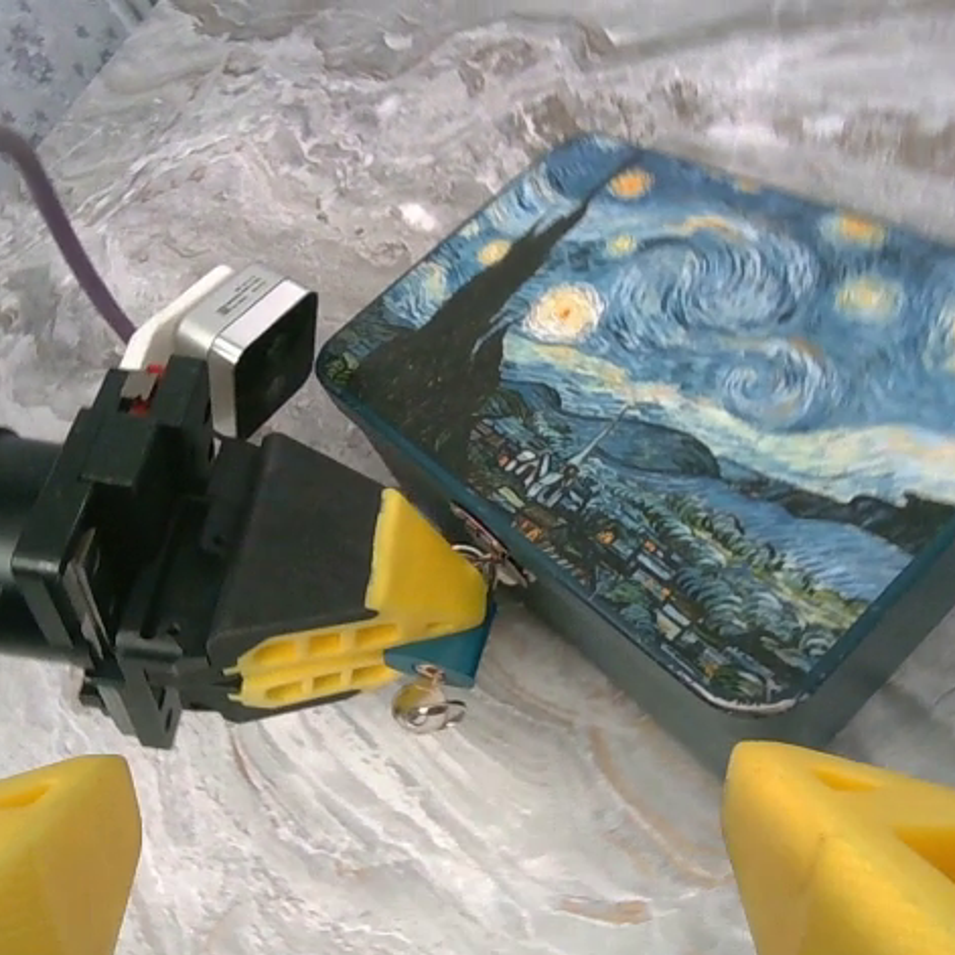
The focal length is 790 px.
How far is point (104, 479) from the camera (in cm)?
16.6
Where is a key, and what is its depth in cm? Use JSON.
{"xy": [428, 706], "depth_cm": 24.2}
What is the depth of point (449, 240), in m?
0.265
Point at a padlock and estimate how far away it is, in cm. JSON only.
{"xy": [457, 645], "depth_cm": 20.8}
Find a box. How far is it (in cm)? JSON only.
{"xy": [743, 406], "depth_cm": 19.4}
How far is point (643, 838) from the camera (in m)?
0.223
